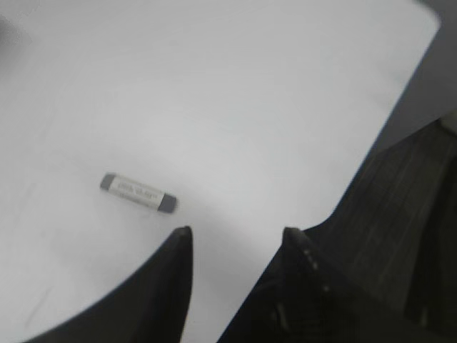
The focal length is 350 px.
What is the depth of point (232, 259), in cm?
29.8
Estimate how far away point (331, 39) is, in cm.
41.9
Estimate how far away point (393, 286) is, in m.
1.150
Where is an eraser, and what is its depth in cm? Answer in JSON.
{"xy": [139, 194], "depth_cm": 29.7}
